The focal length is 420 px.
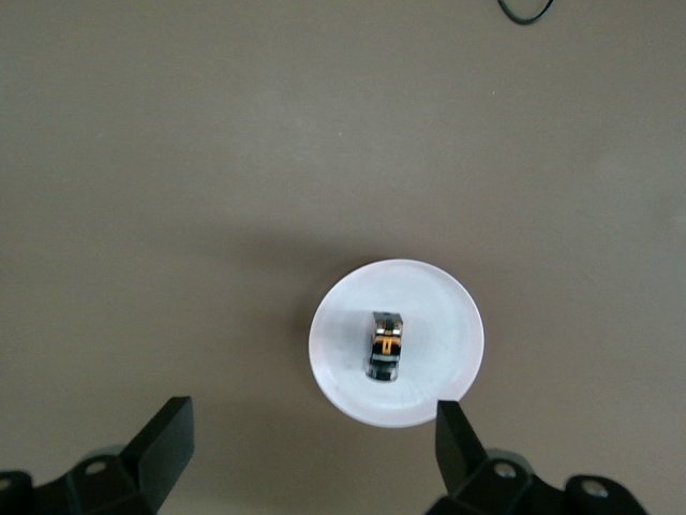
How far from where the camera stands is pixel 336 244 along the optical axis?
43.6 cm

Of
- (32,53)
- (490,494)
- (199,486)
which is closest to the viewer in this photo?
(490,494)

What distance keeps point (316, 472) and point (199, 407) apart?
154mm

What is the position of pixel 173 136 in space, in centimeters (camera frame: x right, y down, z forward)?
(-17.3, -12.3, 41.3)

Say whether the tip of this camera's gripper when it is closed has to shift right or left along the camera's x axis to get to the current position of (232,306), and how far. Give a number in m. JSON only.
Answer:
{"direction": "left", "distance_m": 0.111}

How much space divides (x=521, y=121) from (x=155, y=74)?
36.8cm

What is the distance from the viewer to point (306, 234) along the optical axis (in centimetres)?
43.3

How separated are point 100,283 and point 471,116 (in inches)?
16.62

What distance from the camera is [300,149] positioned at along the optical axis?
0.419 meters

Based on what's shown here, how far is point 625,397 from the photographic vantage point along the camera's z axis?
47.4cm

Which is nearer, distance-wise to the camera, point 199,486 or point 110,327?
point 110,327

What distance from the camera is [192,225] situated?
0.428 m

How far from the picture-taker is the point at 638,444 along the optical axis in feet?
1.588

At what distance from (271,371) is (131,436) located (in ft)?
0.582

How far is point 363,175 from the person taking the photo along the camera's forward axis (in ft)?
1.393

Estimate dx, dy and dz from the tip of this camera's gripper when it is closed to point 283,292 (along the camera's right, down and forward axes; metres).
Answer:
(-0.055, -0.025, 0.279)

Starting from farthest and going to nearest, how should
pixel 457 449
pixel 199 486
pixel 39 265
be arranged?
pixel 199 486 > pixel 39 265 > pixel 457 449

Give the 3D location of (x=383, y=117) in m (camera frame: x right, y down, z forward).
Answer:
(0.038, -0.142, 0.416)

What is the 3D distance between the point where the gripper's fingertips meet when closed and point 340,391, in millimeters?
301

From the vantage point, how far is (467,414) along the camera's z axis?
1.549ft

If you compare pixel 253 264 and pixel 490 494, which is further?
pixel 253 264

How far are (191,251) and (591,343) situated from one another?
0.449 metres

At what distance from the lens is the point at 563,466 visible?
1.594 ft

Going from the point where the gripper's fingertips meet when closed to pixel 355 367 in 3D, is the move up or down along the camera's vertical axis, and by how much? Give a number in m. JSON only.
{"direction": "down", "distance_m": 0.059}

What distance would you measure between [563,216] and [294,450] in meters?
0.393

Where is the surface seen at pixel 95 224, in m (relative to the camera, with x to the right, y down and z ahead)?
(-0.258, -0.036, 0.425)

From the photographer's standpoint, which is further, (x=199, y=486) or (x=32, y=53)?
(x=199, y=486)
